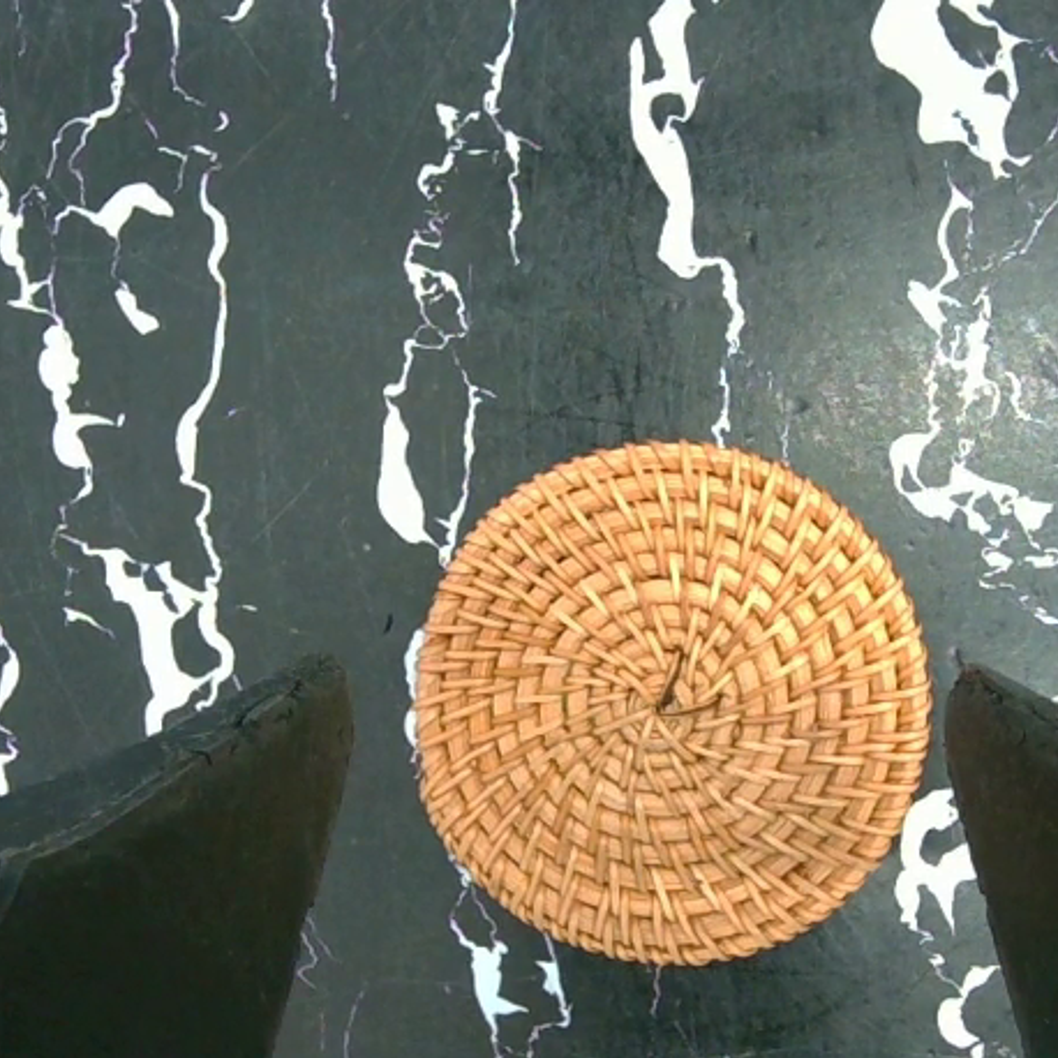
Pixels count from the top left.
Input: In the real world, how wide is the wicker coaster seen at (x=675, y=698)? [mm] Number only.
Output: 95
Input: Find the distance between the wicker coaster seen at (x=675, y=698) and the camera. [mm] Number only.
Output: 184
